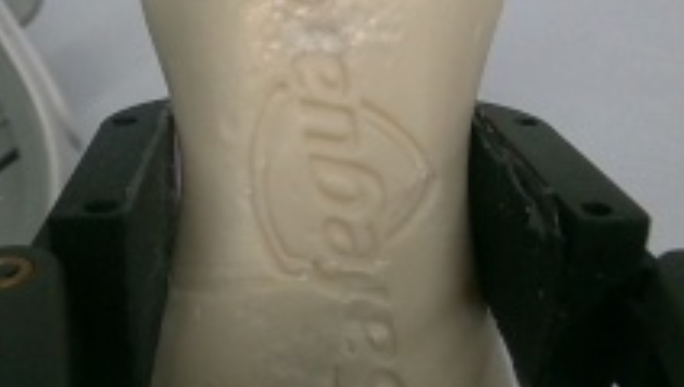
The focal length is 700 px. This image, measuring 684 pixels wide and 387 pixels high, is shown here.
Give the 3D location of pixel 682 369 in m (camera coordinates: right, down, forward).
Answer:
(0.030, 0.015, 0.065)

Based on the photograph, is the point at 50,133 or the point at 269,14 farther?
the point at 50,133

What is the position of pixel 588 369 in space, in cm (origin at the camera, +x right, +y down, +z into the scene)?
(2.6, 1.9, 7.9)

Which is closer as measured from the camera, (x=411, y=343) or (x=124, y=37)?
(x=411, y=343)

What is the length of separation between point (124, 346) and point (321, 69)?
0.038 meters

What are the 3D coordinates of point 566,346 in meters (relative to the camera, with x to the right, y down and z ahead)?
(0.024, 0.016, 0.077)

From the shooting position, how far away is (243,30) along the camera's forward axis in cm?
7.9

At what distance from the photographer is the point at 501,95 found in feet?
0.676

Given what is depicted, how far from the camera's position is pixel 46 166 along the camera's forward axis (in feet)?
0.438

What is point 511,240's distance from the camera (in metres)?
0.085

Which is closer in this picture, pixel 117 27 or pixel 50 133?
pixel 50 133

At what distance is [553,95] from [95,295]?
0.166 meters

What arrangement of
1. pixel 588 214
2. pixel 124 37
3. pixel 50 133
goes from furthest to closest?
pixel 124 37 > pixel 50 133 > pixel 588 214

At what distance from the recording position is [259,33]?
0.259ft

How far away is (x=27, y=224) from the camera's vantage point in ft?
0.443

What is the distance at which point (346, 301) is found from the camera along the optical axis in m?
0.082

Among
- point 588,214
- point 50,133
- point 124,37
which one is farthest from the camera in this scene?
point 124,37

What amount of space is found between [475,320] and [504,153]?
0.021 m

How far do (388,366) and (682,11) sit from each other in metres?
0.180

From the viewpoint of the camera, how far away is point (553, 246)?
7.6cm

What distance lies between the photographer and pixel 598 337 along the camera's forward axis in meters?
0.078

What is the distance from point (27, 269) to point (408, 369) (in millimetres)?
44

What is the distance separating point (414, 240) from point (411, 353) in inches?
0.52
